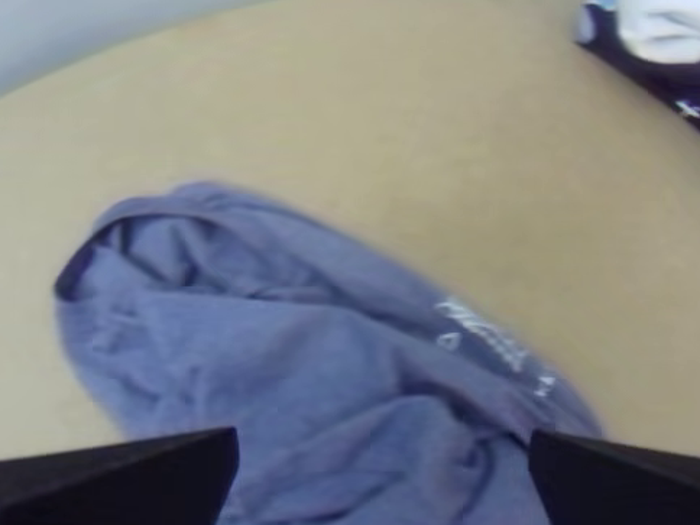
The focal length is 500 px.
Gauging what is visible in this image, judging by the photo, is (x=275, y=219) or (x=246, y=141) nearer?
(x=275, y=219)

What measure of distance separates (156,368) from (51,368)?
0.080 m

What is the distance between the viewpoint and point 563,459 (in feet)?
0.284

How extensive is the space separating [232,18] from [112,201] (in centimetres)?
22.0

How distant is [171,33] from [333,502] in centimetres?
41.7

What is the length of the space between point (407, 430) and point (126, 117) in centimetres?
31.8

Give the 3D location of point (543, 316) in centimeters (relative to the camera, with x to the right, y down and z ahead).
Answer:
(12.9, 3.4, 31.6)

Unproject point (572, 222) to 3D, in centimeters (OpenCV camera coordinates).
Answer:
(16.8, -3.4, 35.3)

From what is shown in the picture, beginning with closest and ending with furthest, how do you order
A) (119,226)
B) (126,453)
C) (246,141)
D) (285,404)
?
(126,453) < (285,404) < (119,226) < (246,141)

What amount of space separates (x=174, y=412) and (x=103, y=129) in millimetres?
239

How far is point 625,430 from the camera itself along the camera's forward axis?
11.17 inches

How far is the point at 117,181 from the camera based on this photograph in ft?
1.112

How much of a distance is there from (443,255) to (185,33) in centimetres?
31.5

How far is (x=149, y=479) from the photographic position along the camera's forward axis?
6.9 centimetres

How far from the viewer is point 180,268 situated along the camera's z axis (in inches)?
11.85

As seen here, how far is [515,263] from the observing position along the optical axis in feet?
1.089

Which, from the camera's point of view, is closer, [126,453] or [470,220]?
[126,453]

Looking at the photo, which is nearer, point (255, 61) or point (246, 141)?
point (246, 141)

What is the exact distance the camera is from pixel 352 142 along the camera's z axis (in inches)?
14.45

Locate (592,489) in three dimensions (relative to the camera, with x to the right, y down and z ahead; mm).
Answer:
(43, 40, 75)

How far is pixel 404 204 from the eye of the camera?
34.5 cm

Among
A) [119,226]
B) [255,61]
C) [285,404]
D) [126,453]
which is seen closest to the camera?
[126,453]

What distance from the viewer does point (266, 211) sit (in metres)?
0.325
